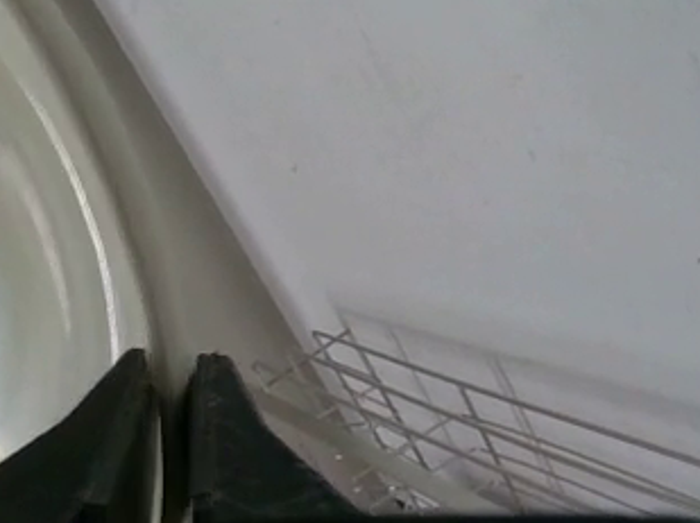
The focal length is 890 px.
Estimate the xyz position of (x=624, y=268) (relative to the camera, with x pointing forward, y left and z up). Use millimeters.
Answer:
(426, -122, -3)

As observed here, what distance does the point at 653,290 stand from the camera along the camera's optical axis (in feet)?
1.385

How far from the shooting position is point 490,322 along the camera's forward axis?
547 mm

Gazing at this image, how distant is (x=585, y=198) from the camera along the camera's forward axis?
0.416m

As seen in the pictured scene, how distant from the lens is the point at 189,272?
0.784 m

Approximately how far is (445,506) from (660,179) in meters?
0.477

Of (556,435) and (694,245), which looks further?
(556,435)

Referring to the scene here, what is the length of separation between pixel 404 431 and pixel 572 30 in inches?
18.36

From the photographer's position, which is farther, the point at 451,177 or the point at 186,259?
the point at 186,259

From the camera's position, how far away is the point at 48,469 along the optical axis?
0.088 meters

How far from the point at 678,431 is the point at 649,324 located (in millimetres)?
72

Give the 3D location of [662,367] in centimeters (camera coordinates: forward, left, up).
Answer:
(45.2, -14.7, -5.1)

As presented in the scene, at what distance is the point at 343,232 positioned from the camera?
2.021 feet

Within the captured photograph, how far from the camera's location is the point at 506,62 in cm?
39.6

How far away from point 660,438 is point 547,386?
0.073 metres

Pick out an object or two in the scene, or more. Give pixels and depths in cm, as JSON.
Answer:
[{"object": "rack", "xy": [565, 444], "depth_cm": 57.2}]

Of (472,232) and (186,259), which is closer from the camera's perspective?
(472,232)

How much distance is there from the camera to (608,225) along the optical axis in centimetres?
41.6
